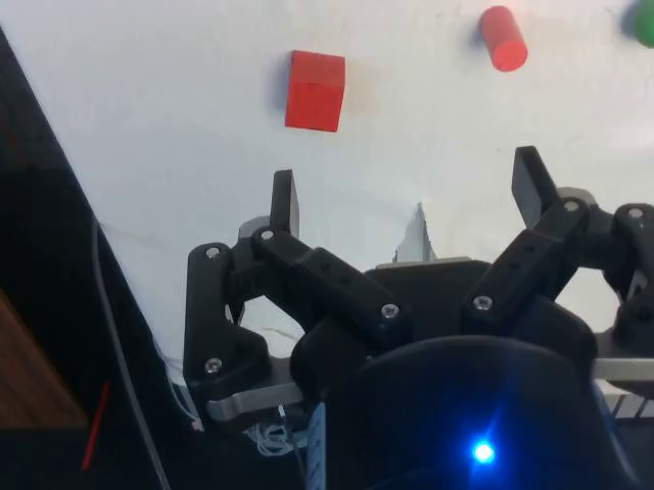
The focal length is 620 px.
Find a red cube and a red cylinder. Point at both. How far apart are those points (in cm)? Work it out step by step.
Red cube: pixel (317, 84), depth ≈ 53.1 cm
Red cylinder: pixel (501, 31), depth ≈ 50.9 cm
Gap in the image plane ≈ 15.4 cm
Depth gap = 53.1 - 50.9 = 2.2 cm
Total distance = √(gap in the image plane² + depth gap²) = √(15.4² + 2.2²) = 15.6 cm
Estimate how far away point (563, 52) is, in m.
0.562
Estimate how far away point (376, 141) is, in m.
0.636
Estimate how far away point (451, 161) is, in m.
0.653
